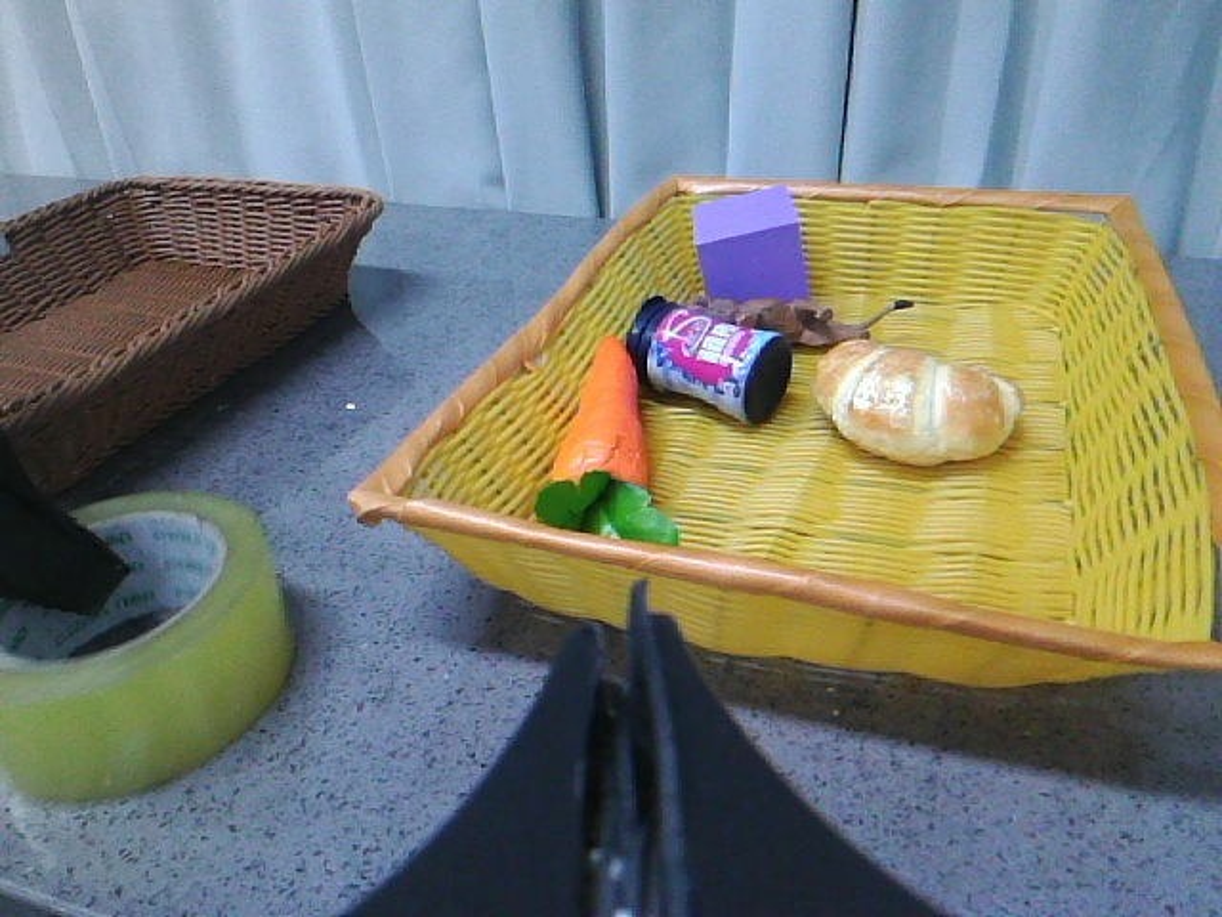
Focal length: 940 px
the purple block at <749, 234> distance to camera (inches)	20.9
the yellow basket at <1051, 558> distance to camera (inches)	15.2
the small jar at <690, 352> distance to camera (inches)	18.9
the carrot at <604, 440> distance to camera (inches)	15.7
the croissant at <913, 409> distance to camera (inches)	16.6
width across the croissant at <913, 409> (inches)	2.0
